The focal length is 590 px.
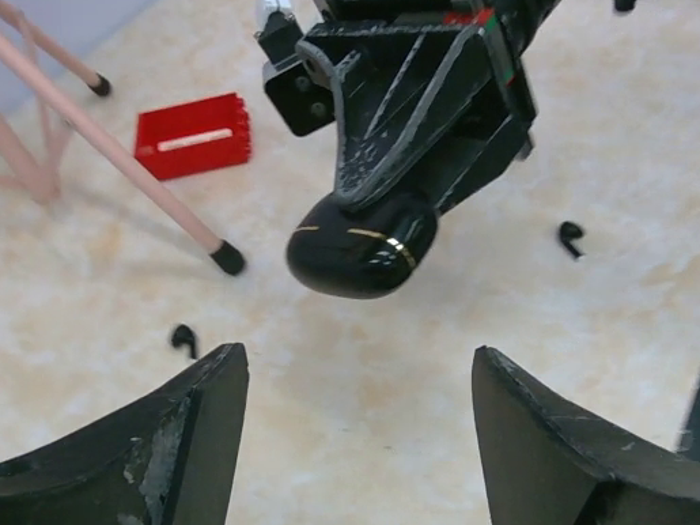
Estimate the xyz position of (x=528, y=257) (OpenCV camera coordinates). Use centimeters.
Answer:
(13.1, -0.3, 43.1)

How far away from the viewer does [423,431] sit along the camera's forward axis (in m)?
0.362

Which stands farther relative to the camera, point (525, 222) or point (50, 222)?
point (50, 222)

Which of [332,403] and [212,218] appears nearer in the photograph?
[332,403]

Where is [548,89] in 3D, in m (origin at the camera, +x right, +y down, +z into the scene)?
(0.183, -0.159, 0.544)

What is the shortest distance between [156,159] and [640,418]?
1.417 ft

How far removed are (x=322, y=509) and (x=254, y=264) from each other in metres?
0.199

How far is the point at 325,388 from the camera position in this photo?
0.391m

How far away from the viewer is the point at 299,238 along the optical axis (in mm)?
204

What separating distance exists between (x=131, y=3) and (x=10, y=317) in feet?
1.499

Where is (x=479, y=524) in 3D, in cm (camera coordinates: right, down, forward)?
(7.3, 14.8, 32.4)

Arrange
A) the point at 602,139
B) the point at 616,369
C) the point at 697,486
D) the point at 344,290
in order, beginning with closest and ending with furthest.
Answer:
the point at 697,486
the point at 344,290
the point at 616,369
the point at 602,139

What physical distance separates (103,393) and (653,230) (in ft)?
1.360

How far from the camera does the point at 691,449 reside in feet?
1.094

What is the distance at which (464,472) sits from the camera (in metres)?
0.343

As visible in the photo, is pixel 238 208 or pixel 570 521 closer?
pixel 570 521

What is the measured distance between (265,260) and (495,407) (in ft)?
1.189

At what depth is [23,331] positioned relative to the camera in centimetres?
46.1

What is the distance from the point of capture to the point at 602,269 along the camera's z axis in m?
0.415

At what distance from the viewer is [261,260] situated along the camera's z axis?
46.8 cm

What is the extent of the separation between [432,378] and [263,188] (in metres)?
0.235

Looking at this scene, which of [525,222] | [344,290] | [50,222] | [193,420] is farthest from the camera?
[50,222]

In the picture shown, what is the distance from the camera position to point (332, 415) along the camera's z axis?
1.241ft
